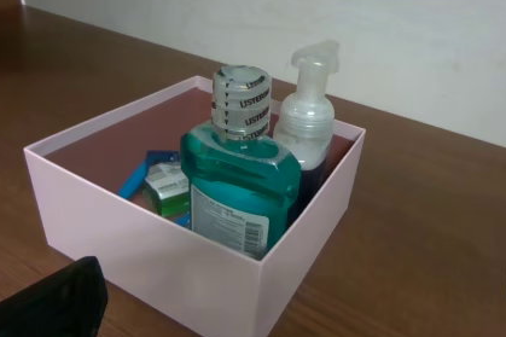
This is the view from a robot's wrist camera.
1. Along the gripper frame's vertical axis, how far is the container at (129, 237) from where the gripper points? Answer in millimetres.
down: 93 millimeters
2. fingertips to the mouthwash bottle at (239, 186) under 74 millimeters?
no
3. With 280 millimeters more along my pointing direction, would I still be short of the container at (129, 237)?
no
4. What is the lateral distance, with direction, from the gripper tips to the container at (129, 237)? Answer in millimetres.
left: 106 millimeters
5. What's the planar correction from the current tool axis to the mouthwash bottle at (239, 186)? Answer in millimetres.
left: 32 millimeters, then down: 50 millimeters
